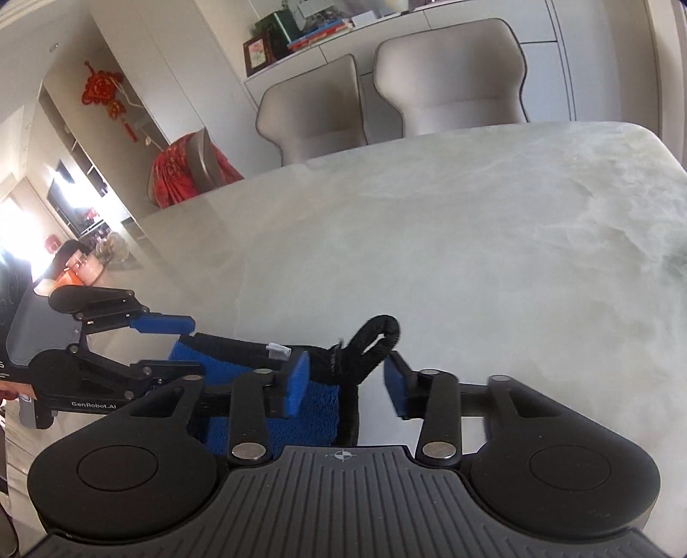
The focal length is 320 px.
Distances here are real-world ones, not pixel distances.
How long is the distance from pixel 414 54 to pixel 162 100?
1.41m

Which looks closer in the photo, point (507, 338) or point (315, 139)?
point (507, 338)

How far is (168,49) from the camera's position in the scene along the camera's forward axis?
1114 mm

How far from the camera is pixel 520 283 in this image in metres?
0.19

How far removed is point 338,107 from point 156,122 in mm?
1305

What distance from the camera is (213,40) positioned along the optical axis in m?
1.05

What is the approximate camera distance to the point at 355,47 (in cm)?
93.4

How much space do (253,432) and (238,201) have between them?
1.738 ft

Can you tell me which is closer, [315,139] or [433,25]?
[433,25]

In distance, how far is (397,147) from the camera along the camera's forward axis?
418 millimetres

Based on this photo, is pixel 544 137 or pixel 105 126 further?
pixel 105 126

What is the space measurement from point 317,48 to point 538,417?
1300 mm

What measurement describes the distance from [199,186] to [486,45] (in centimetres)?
111.4

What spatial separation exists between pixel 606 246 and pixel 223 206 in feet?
1.88

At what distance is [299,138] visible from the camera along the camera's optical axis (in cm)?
109.0

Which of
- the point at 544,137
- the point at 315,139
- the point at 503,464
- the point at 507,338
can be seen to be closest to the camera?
the point at 503,464

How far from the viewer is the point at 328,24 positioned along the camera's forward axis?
3.483ft

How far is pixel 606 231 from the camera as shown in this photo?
183 mm

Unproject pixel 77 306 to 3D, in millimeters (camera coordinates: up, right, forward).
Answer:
(-23, -234, 211)

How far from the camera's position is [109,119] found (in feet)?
7.19

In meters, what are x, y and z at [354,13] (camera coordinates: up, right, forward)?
(1.159, 0.051, 1.041)

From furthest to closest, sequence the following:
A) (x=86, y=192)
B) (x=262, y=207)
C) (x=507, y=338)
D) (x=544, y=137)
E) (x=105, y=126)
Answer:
(x=86, y=192), (x=105, y=126), (x=262, y=207), (x=544, y=137), (x=507, y=338)

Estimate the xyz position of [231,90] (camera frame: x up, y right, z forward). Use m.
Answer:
(0.874, -0.514, 1.235)
